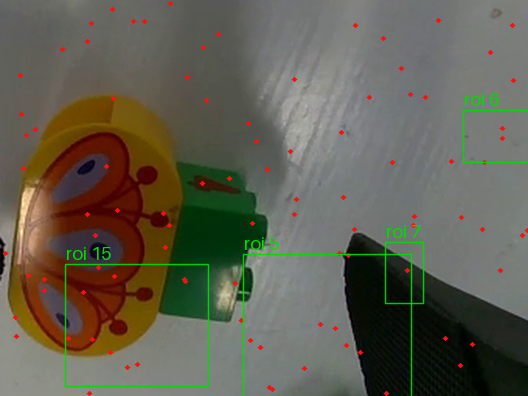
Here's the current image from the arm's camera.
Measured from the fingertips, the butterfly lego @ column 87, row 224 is 0.020m away.
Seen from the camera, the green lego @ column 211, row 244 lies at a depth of 0.152m.
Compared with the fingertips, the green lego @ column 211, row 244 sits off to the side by 0.010m right.
